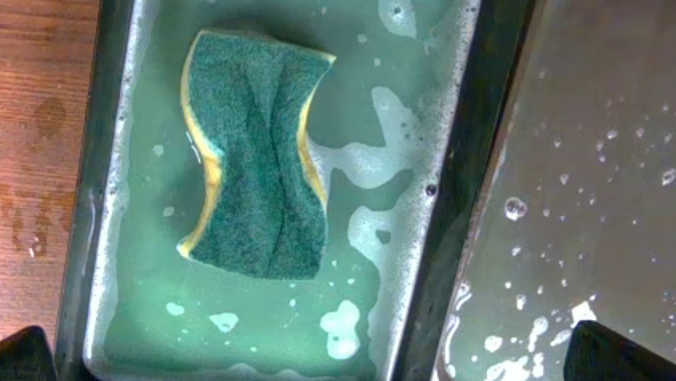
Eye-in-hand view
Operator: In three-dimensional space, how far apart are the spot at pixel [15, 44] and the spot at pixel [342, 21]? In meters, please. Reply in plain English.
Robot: Roughly 0.158 meters.
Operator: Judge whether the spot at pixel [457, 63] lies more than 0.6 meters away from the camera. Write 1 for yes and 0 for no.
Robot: 0
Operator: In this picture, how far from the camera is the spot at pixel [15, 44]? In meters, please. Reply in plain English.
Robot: 0.237 meters or so.
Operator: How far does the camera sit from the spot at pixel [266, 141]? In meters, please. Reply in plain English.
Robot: 0.242 meters or so.
